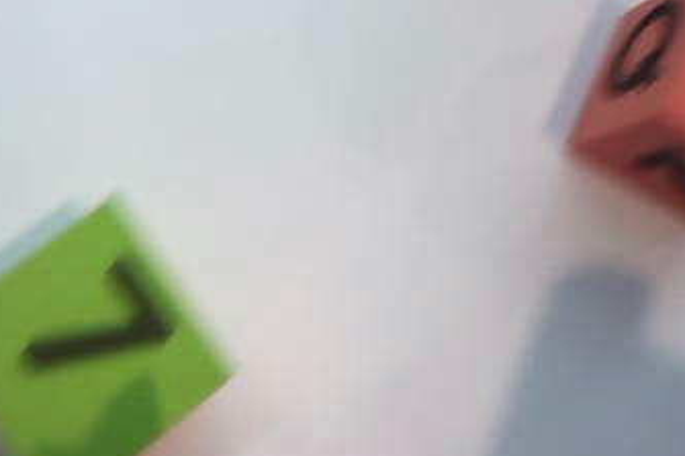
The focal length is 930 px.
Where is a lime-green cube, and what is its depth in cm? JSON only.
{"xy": [80, 354], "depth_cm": 20.7}
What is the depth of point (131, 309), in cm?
21.1
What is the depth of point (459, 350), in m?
0.275
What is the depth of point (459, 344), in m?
0.275
